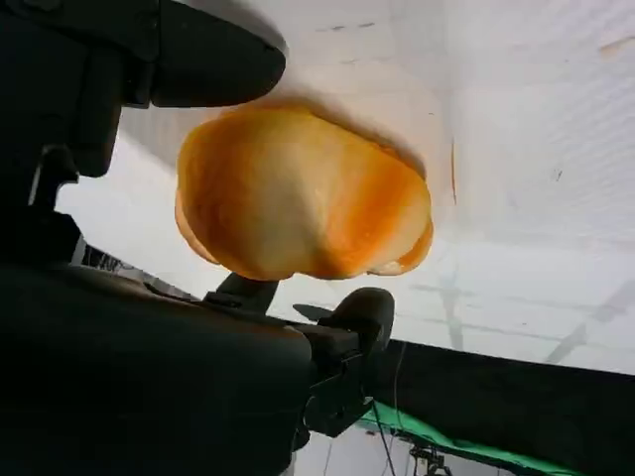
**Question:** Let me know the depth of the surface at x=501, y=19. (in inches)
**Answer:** 3.3

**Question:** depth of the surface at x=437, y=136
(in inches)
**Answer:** 5.0

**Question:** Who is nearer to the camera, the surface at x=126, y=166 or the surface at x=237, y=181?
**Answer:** surface at x=237, y=181

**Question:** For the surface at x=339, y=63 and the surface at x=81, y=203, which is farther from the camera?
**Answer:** surface at x=81, y=203

